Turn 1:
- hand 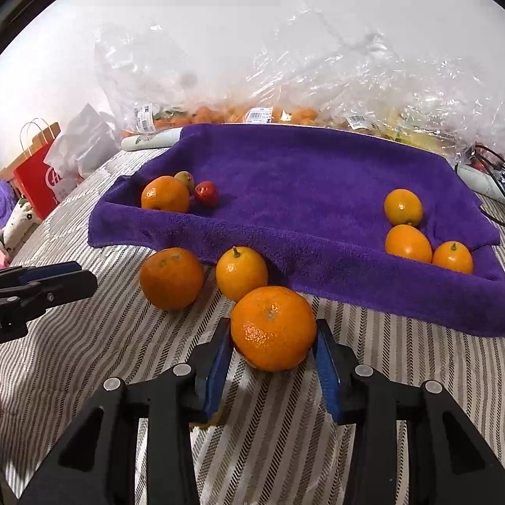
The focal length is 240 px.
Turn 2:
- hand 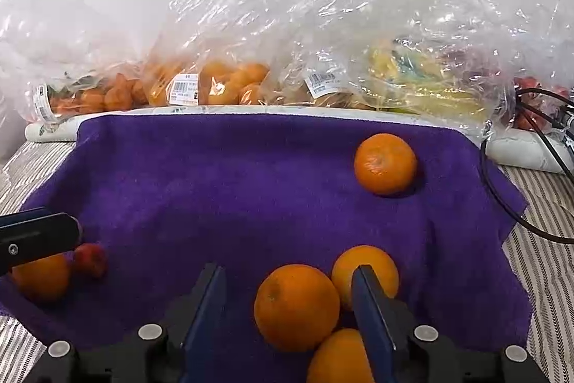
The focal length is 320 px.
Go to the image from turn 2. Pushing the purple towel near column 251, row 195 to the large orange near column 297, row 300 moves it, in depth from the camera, closer
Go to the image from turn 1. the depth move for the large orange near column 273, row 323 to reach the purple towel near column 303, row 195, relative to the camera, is farther
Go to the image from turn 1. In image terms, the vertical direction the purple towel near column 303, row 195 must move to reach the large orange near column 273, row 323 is down.
